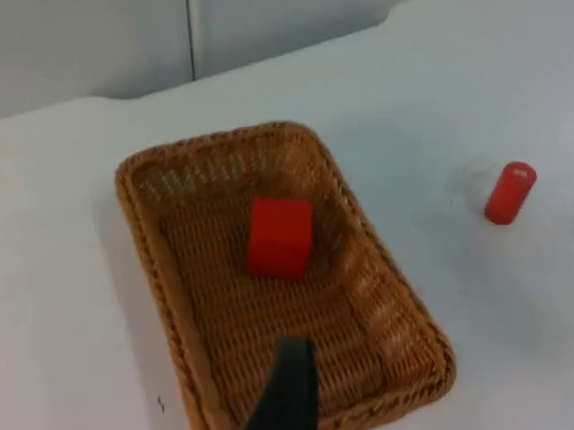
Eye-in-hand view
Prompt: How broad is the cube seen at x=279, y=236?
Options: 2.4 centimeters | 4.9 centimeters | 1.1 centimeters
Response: 4.9 centimeters

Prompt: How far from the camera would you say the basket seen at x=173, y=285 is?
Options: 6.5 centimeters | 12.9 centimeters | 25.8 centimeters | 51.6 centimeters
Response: 51.6 centimeters

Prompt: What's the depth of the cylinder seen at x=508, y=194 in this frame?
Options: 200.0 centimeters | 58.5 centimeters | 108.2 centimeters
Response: 58.5 centimeters

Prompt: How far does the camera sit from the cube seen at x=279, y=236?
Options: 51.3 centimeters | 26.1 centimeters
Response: 51.3 centimeters

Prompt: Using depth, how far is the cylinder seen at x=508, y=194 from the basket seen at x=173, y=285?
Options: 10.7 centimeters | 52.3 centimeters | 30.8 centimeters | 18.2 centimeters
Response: 30.8 centimeters

